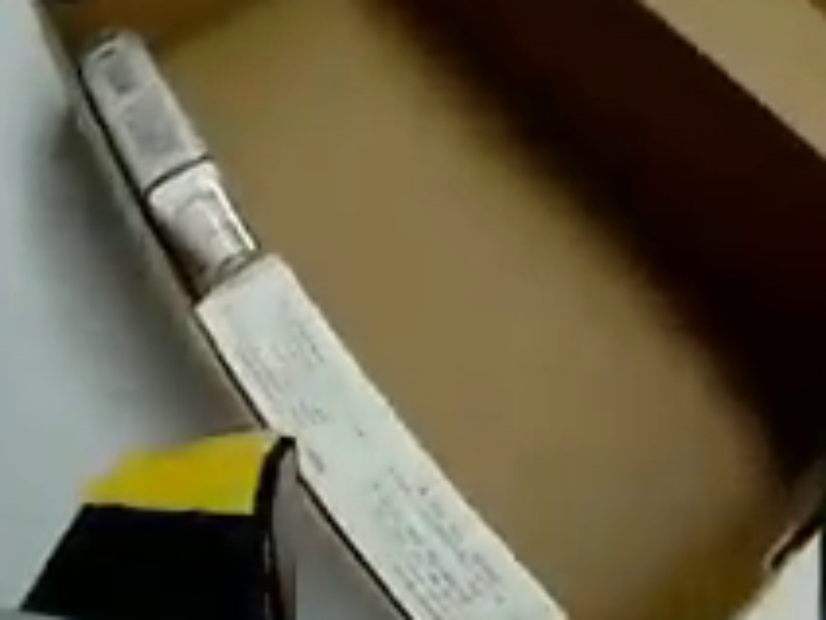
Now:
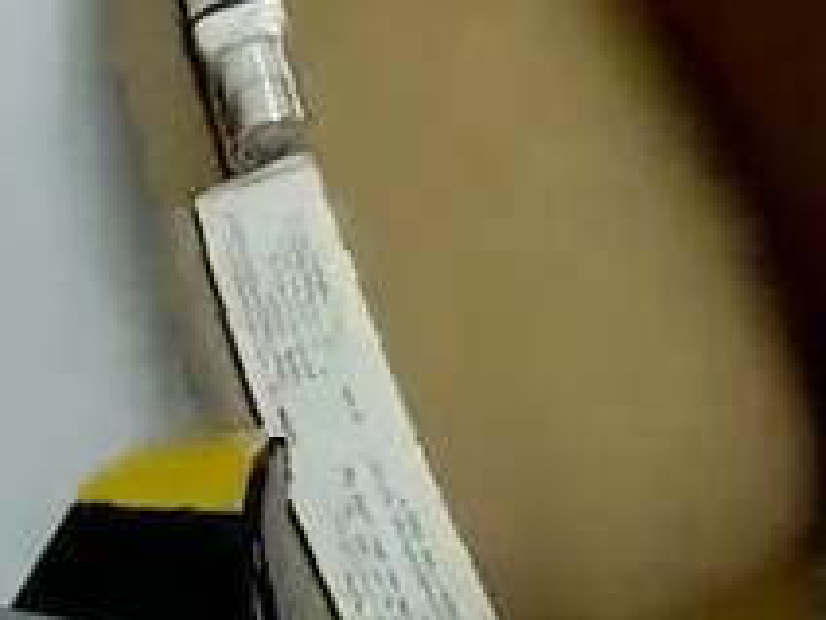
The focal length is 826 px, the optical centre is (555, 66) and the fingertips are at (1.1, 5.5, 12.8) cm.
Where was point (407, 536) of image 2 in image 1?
[434, 521]
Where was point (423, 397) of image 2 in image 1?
[419, 417]
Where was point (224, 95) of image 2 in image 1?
[186, 246]
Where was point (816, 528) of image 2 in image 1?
[778, 465]
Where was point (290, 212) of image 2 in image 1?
[277, 301]
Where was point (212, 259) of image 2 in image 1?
[219, 347]
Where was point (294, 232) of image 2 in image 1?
[284, 316]
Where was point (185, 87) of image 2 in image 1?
[153, 245]
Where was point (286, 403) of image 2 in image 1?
[308, 442]
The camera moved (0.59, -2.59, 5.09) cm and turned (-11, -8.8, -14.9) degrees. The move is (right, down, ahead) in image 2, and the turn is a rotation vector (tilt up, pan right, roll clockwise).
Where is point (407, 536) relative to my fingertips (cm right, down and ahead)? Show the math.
In image 1: (434, 521)
Lens distortion: large, but it mostly cancels out here
With the camera's turn undone = (434, 521) rotated by (11, 8.8, 14.9) degrees = (482, 302)
Shift in y = 302 - 536 = -234 px
Pixels from centre = 302 - 66 = 236 px
Depth = (focal length * move down - pixels from centre * move ahead) / shift = (826 * (-2.59) - 236 * 5.09) / (-234) = (-2139.34 - 1201.24) / (-234) = -3340.58 / (-234) = 14.3 cm
Right of the camera ≈ -2.9 cm
Down from the camera ≈ 9.3 cm
Offset = (right, down, depth) - fingertips = (-2.9, 9.3, 14.3) - (1.1, 5.5, 12.8) = (-4.0, 3.8, 1.5) cm
Would closing now pinch that exact spot? no
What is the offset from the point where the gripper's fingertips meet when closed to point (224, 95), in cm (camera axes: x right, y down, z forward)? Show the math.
In image 1: (186, 246)
Lens distortion: too large to triangulate
Estimated depth ≈ 21.3 cm
Right of the camera ≈ -9.1 cm
Down from the camera ≈ 0.8 cm
Offset = (right, down, depth) - fingertips = (-9.1, 0.8, 21.3) - (1.1, 5.5, 12.8) = (-10.2, -4.7, 8.5) cm
Would closing now pinch that exact spot? no
